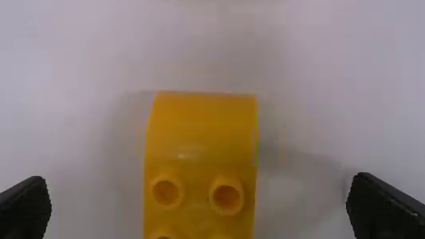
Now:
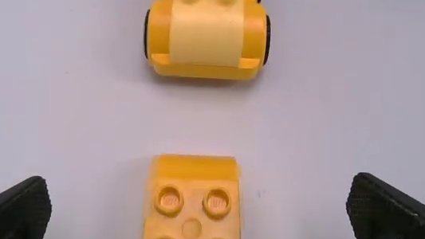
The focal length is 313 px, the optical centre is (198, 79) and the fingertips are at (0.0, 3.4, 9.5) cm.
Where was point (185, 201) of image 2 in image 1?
[188, 190]
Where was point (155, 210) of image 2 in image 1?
[155, 197]
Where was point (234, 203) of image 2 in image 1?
[244, 196]
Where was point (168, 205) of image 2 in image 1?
[168, 193]
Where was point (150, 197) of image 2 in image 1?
[147, 179]
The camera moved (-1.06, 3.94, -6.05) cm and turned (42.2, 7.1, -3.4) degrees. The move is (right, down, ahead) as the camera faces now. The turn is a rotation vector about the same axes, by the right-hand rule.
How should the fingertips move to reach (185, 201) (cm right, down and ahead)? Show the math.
Match in image 1: (188, 190)
Lens distortion: small
With the camera's turn undone = (188, 190) rotated by (-42.2, -7.1, 3.4) degrees = (91, 667)
Parallax in y = 667 - 201 = 466 px
Pixels from centre = 667 - 79 = 588 px
Depth = (focal length * move down - pixels from centre * move ahead) / parallax = (313 * 3.94 - 588 * (-6.05)) / 466 = (1233.22 - (-3557.4)) / 466 = 4790.62 / 466 = 10.3 cm
Right of the camera = (x - centre x) * depth / focal length = (185 - 198) * 10.3 / 313 = -0.4 cm
Down from the camera = (y - centre y) * depth / focal length = (201 - 79) * 10.3 / 313 = 4.0 cm
Offset = (right, down, depth) - fingertips = (-0.4, 4.0, 10.3) - (0.0, 3.4, 9.5) = (-0.4, 0.6, 0.8) cm
Between the fingers? yes
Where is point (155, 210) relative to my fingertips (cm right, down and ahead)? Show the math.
Match in image 1: (155, 197)
Lens distortion: small
With the camera's turn undone = (155, 197) rotated by (-42.2, -7.1, 3.4) degrees = (15, 703)
Parallax in y = 703 - 210 = 493 px
Pixels from centre = 703 - 79 = 624 px
Depth = (focal length * move down - pixels from centre * move ahead) / parallax = (313 * 3.94 - 624 * (-6.05)) / 493 = (1233.22 - (-3775.2)) / 493 = 5008.42 / 493 = 10.2 cm
Right of the camera = (x - centre x) * depth / focal length = (155 - 198) * 10.2 / 313 = -1.4 cm
Down from the camera = (y - centre y) * depth / focal length = (210 - 79) * 10.2 / 313 = 4.3 cm
Offset = (right, down, depth) - fingertips = (-1.4, 4.3, 10.2) - (0.0, 3.4, 9.5) = (-1.4, 0.9, 0.7) cm
Between the fingers? maybe
